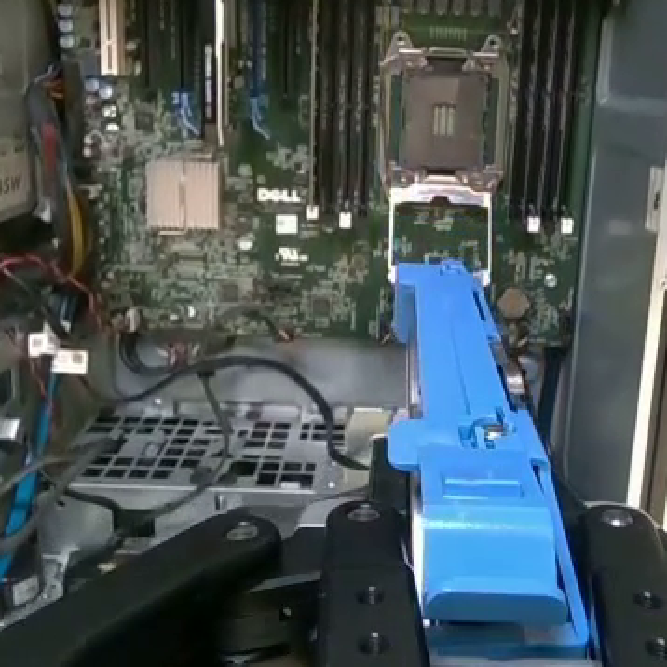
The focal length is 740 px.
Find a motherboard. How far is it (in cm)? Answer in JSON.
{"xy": [330, 54], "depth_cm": 44.5}
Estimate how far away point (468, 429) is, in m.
0.140
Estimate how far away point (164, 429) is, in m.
0.491
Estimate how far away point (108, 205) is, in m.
0.466
